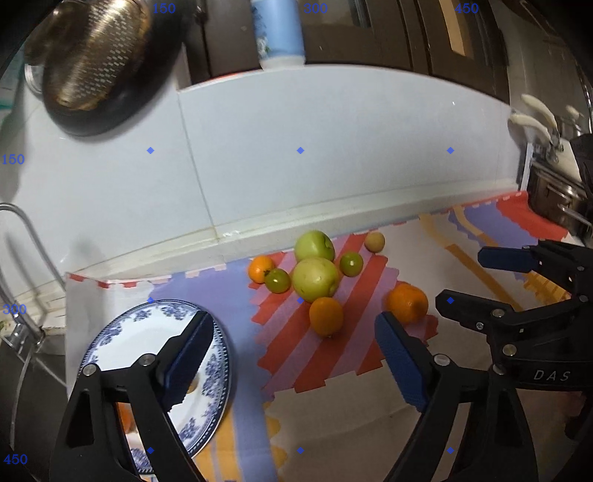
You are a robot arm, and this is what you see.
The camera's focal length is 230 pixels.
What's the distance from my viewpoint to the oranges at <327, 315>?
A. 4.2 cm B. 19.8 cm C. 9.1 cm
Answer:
B.
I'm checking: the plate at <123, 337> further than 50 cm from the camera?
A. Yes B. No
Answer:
B.
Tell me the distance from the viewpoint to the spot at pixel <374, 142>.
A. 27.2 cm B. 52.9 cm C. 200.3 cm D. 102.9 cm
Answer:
A.
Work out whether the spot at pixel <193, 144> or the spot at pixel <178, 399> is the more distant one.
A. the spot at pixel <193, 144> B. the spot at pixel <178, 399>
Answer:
A.
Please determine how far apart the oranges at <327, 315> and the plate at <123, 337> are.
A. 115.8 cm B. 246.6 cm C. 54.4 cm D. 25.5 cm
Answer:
D.
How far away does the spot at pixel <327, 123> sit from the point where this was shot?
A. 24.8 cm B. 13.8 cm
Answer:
A.
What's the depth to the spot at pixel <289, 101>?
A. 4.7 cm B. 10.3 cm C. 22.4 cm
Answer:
C.
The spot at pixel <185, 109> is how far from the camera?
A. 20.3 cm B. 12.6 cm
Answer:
A.
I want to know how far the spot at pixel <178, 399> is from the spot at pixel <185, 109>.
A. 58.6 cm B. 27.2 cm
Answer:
B.
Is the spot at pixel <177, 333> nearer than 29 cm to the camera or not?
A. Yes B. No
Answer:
A.
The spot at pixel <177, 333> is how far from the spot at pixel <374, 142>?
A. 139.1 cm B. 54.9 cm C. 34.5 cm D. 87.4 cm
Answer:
C.
